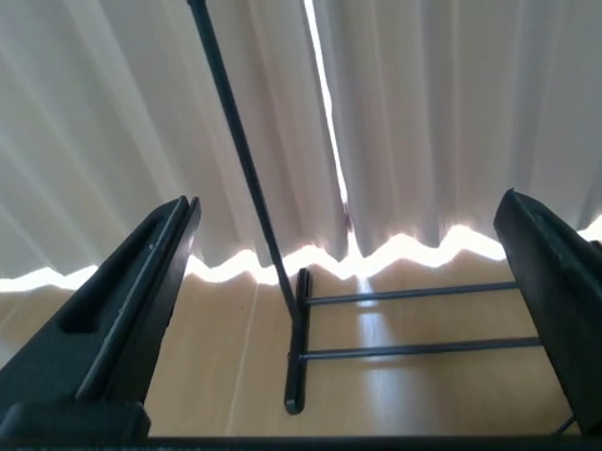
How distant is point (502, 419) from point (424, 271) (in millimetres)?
421

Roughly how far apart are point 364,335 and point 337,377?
5.02 inches

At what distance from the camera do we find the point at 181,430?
0.921m

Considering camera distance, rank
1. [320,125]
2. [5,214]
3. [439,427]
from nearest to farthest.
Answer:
1. [439,427]
2. [320,125]
3. [5,214]

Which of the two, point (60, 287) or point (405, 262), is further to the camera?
point (60, 287)

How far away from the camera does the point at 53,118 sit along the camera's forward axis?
1042 millimetres

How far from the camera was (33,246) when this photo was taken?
1.353m

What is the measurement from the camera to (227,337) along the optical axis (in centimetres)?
109.4

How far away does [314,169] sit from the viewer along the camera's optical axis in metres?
1.066

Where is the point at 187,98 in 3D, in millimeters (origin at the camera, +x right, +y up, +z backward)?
(-270, 303, -984)

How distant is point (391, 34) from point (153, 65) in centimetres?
52.8

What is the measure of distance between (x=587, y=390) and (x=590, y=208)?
1102 mm

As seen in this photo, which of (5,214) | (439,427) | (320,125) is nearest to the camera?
(439,427)

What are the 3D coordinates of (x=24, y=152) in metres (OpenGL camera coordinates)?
(-0.740, 0.197, -1.117)

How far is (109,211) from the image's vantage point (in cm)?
121.4

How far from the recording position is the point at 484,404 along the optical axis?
823 millimetres

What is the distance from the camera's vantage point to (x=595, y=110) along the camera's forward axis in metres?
0.881

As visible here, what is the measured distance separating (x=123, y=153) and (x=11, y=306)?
0.729 meters

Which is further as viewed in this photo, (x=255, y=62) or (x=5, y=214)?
(x=5, y=214)

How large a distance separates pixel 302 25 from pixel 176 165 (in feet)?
1.605

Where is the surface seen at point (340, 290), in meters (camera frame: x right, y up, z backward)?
(0.110, -0.181, -1.140)

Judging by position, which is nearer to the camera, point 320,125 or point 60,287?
point 320,125

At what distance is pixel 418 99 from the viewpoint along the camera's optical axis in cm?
90.6
